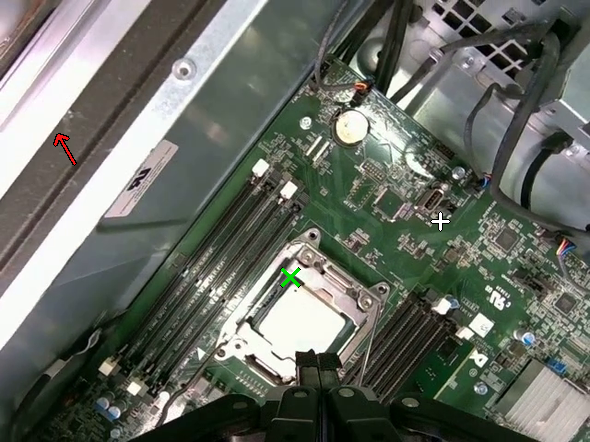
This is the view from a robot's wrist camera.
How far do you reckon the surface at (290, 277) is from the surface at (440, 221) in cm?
10.1

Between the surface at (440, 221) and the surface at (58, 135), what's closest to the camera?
surface at (58, 135)

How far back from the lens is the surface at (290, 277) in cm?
22.5

